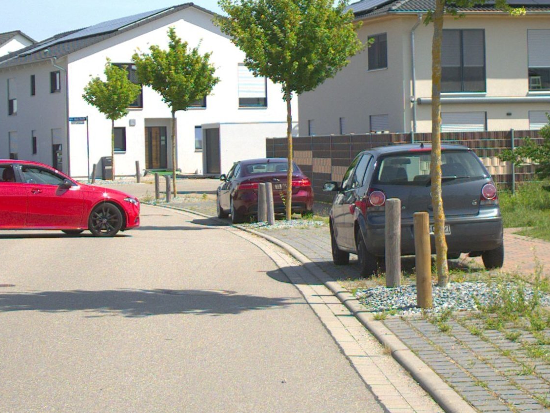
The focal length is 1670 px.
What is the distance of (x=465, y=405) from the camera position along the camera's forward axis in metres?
9.70

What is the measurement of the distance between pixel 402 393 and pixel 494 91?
1815 inches

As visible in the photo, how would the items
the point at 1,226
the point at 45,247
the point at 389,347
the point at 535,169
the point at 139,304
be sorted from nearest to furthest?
the point at 389,347 → the point at 139,304 → the point at 45,247 → the point at 1,226 → the point at 535,169

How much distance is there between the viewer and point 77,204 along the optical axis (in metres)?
30.2

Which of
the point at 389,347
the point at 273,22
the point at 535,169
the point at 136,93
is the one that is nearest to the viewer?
the point at 389,347

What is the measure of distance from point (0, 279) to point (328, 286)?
3.85 metres

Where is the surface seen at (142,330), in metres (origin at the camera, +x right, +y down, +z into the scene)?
(-1.10, 1.02, 13.78)

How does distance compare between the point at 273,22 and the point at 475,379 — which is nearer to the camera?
the point at 475,379

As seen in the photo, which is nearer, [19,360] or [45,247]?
[19,360]

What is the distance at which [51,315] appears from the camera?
1498 cm

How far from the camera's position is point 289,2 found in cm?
3476

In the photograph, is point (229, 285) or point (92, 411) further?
point (229, 285)

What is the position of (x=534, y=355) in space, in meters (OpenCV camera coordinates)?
(1.80, 1.03, 11.73)

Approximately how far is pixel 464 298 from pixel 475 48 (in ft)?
135

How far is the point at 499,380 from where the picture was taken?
424 inches

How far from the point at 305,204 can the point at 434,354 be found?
912 inches

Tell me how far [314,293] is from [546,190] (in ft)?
70.7

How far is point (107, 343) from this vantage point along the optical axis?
1281 cm

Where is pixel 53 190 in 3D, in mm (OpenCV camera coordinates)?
(-3984, -288, 29995)

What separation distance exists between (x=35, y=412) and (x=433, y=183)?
9.59 metres

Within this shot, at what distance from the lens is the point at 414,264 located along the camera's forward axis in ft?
55.8

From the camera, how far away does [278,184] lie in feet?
118

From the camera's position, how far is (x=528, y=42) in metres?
56.2
